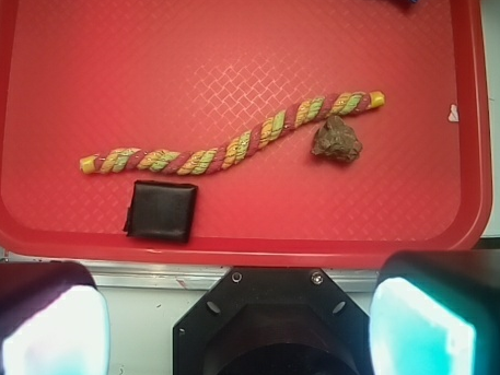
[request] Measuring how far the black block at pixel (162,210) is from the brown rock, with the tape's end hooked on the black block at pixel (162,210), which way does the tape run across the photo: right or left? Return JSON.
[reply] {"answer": "right"}
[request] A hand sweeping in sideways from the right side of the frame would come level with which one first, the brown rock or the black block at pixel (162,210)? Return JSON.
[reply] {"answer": "the brown rock"}
